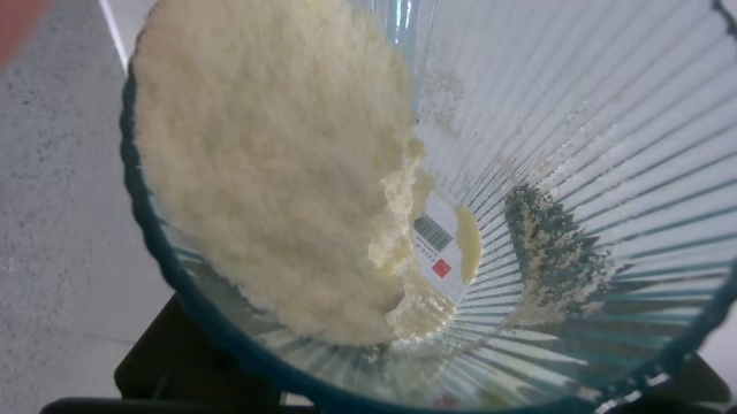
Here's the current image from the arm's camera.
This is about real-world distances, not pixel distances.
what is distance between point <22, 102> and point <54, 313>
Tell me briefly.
roughly 7.2 in
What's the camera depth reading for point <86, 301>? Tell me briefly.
Roughly 13.6 in from the viewpoint.
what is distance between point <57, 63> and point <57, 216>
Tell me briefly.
Looks like 4.1 in.
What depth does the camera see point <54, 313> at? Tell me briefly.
11.4 in from the camera.
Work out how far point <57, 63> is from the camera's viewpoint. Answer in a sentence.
It's roughly 8.0 in from the lens.
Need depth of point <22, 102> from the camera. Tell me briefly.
7.3 in.
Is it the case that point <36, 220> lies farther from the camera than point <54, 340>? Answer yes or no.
No
